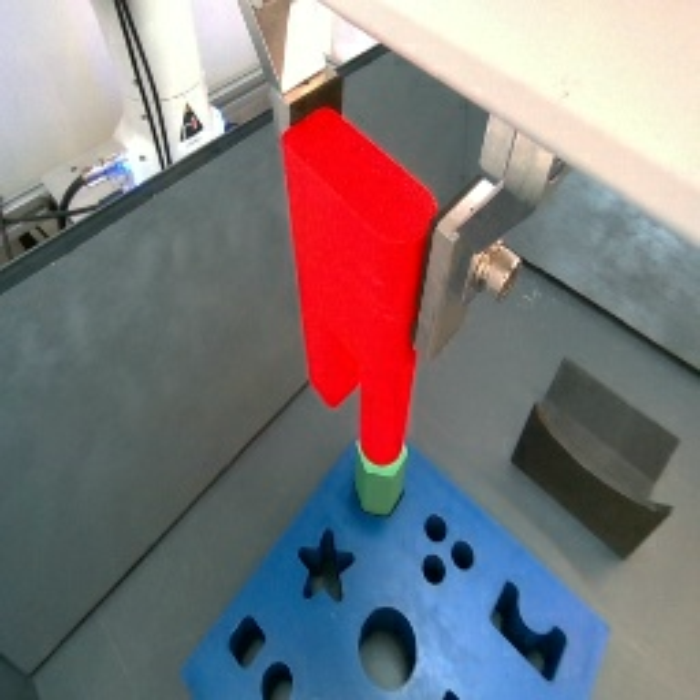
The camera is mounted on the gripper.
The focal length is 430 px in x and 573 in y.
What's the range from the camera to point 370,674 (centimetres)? Around 34.5 centimetres.
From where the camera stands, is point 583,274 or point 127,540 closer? Point 127,540.
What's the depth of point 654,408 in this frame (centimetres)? Around 47.9 centimetres.
